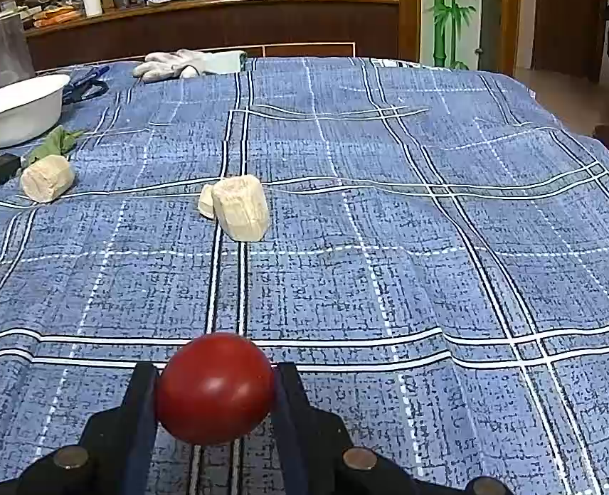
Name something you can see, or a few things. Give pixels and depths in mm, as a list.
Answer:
- red fruit (215, 397): 92 mm

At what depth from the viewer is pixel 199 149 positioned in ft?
1.127

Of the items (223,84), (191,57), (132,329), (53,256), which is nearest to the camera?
(132,329)

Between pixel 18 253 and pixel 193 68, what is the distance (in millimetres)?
357

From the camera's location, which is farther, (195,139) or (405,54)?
(405,54)

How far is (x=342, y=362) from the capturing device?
0.183 m

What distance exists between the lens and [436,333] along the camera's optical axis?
0.193 metres

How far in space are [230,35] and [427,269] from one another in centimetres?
75.7

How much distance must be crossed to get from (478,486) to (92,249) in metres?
0.236

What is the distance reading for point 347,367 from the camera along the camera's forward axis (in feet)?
0.593

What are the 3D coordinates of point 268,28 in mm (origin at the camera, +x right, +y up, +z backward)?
(-55, 442, -809)

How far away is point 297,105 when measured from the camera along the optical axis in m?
0.426

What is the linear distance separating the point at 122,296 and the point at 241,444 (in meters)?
0.107

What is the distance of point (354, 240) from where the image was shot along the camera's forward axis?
24.8cm

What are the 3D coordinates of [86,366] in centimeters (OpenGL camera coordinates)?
(-9.6, -5.4, -17.3)

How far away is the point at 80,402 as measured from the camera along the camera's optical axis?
0.516 feet

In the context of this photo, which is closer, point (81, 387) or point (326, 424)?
point (326, 424)

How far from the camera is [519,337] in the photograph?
0.193 m
